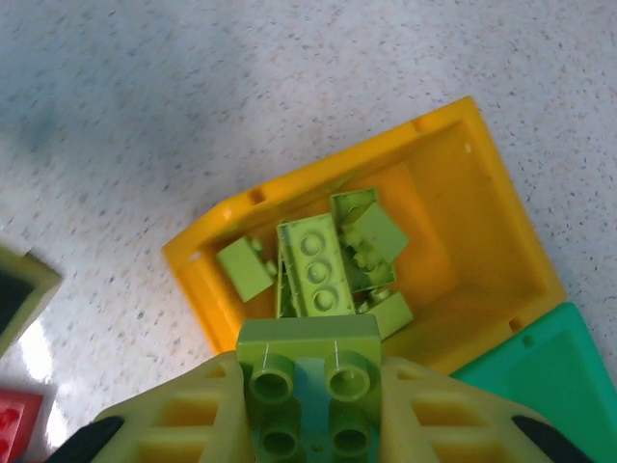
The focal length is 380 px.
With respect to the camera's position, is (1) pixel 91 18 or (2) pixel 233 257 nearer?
(2) pixel 233 257

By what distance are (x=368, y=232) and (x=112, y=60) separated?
0.196 metres

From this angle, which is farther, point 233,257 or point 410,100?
point 410,100

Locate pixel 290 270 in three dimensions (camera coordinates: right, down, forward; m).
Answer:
(-0.011, 0.020, 0.212)

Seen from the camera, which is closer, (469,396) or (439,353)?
(469,396)

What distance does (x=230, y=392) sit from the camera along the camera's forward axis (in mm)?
71

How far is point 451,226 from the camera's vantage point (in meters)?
0.247

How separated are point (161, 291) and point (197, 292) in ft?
0.147

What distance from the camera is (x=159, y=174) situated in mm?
238

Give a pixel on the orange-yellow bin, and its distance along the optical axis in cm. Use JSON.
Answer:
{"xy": [463, 261], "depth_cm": 25.0}

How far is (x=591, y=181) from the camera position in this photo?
29.7 centimetres

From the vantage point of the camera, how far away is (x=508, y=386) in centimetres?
18.8

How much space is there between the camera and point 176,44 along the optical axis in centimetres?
24.7

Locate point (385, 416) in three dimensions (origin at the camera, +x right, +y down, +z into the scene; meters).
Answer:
(0.013, 0.032, 0.067)

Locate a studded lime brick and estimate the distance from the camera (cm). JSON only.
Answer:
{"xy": [308, 370], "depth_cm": 8.5}

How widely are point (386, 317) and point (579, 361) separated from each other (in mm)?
101

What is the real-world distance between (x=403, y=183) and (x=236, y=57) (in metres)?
0.143

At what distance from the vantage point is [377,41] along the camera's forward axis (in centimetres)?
27.4

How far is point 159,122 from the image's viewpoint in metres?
0.241
